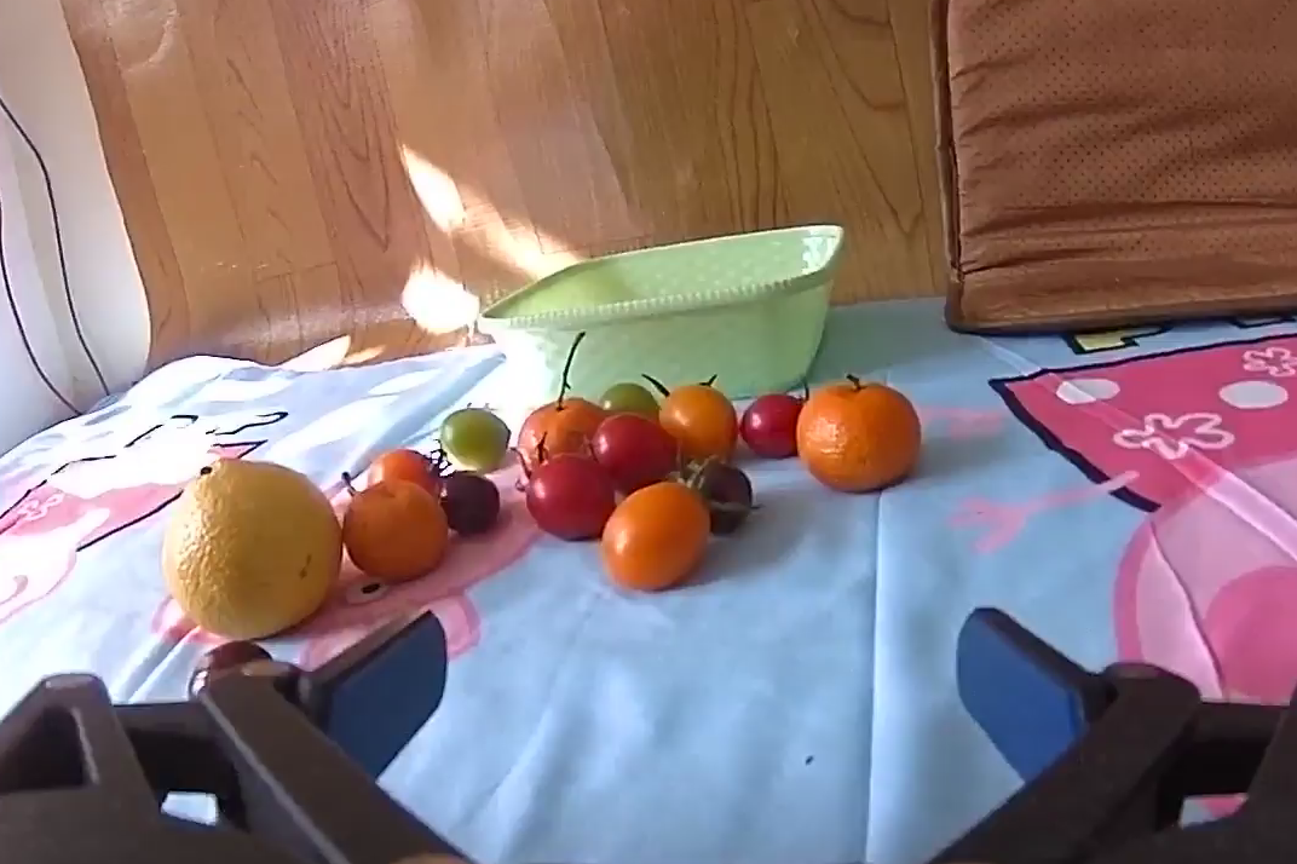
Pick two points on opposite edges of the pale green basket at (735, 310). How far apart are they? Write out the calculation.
True span ≈ 15.6 cm
Edge pixels: (505, 351), (828, 303)
Apparent span = √((828 − 505)² + (351 − 303)²) = 327 px
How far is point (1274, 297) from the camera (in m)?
0.375
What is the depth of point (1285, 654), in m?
0.178
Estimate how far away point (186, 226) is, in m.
0.701
